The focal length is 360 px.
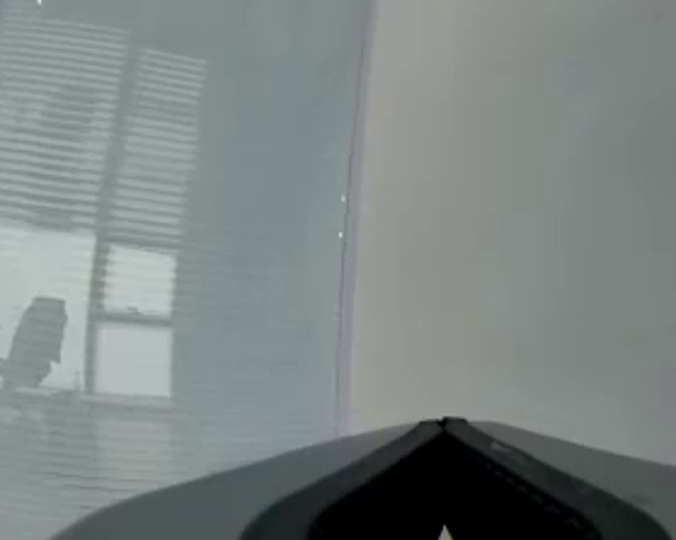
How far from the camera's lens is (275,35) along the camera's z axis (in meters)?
0.85

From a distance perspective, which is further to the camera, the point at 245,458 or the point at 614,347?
the point at 245,458

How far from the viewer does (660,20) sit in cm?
37.2

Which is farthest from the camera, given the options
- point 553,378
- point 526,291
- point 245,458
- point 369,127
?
point 369,127

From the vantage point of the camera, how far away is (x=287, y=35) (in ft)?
2.83

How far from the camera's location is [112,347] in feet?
2.36

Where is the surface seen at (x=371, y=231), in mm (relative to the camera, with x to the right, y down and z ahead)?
(79, -93, 872)

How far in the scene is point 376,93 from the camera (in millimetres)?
911

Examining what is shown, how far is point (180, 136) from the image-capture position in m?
0.78

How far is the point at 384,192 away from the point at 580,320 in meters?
0.55

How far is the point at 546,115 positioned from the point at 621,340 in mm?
482

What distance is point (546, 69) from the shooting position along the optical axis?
0.64m

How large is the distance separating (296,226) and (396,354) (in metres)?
0.38

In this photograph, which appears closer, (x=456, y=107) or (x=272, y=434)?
(x=272, y=434)

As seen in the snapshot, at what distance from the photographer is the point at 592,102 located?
0.52m

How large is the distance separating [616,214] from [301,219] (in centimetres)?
64.2

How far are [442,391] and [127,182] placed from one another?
0.86 m

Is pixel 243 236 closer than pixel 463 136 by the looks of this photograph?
Yes

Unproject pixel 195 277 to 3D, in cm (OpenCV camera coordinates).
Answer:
(-29.9, 1.7, 77.3)

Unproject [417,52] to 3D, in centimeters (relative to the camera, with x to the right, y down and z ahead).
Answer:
(21.2, -65.0, 96.1)

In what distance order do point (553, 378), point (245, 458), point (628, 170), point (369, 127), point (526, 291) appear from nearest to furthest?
point (628, 170) < point (553, 378) < point (526, 291) < point (245, 458) < point (369, 127)

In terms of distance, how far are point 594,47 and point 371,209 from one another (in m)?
0.61

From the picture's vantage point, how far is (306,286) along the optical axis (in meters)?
0.83
